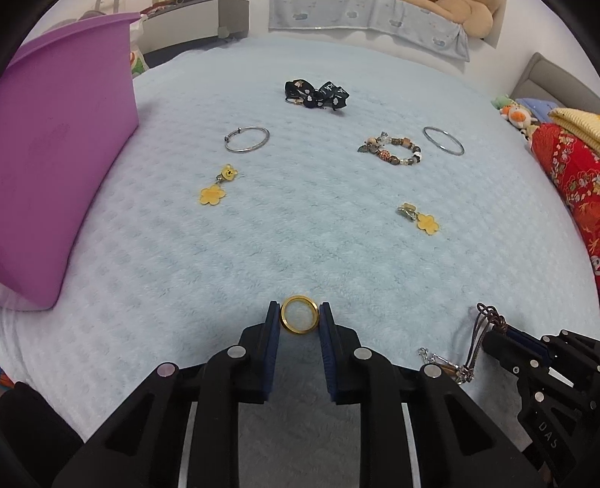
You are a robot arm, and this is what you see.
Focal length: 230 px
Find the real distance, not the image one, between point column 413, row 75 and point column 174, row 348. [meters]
0.918 meters.
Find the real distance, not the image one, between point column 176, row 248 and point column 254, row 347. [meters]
0.095 meters.
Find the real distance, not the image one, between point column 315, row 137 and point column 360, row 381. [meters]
0.226 meters.
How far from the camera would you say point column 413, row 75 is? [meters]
0.570 meters.
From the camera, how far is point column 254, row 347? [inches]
3.2 inches.
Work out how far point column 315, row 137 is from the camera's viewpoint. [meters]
0.227 meters.
